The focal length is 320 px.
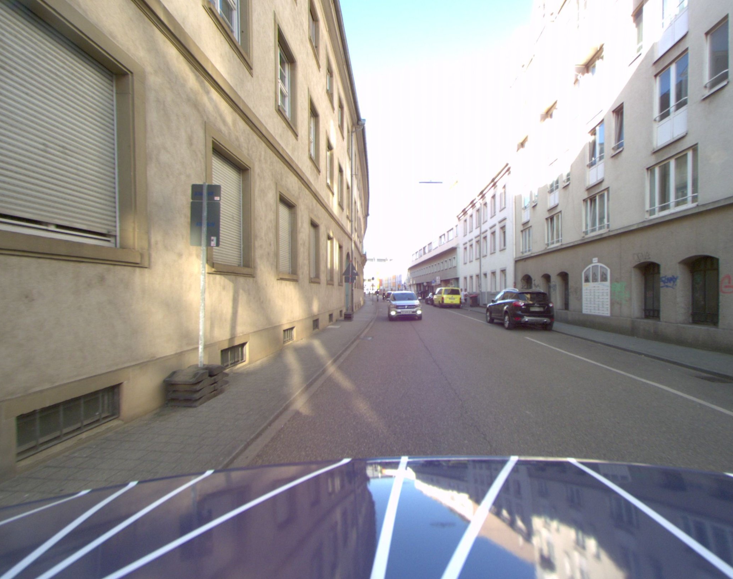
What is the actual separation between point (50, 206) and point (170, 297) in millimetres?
1609

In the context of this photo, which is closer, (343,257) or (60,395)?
(60,395)

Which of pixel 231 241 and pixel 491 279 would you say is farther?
pixel 491 279

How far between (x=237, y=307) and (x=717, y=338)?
421 inches

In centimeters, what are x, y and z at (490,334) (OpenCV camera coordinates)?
(484, 171, 1199)

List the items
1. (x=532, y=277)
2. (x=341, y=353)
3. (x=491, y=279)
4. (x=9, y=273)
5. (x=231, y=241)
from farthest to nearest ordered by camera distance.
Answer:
(x=491, y=279) > (x=532, y=277) > (x=341, y=353) > (x=231, y=241) > (x=9, y=273)

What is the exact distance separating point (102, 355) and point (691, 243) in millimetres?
11813

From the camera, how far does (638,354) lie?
299 inches

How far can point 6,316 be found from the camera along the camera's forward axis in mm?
2961

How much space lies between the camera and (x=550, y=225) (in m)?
15.3

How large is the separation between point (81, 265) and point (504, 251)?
73.5 feet

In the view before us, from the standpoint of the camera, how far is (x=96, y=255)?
3990mm

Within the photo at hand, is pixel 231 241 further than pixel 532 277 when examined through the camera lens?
No

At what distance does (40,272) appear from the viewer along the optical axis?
3.18 m

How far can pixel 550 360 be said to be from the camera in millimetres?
7265

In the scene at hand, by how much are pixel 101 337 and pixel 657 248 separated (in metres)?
12.2

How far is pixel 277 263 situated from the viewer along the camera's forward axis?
845 centimetres

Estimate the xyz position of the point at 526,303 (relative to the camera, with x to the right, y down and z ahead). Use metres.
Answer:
(6.22, 0.53, 11.84)

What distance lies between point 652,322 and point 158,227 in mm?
12670

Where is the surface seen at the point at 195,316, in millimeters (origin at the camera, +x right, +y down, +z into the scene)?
(-2549, 418, 5289)

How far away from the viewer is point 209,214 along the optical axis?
193 inches

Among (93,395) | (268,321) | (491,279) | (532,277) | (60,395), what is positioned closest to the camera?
(60,395)

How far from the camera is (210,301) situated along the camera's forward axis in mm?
5673
